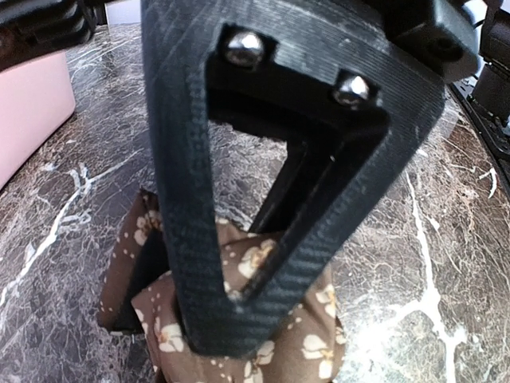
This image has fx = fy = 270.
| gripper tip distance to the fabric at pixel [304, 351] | 0.05 metres. |
